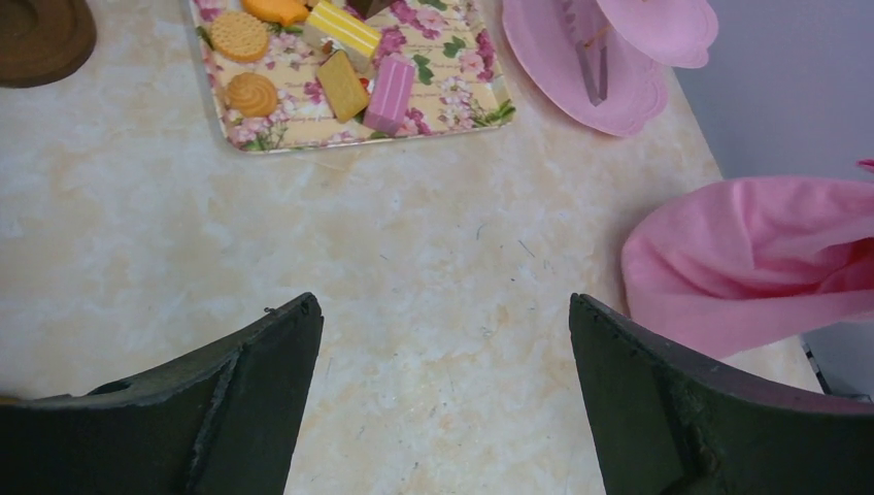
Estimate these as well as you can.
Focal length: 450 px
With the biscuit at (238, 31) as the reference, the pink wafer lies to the right in the picture.
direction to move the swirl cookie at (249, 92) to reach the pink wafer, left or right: right
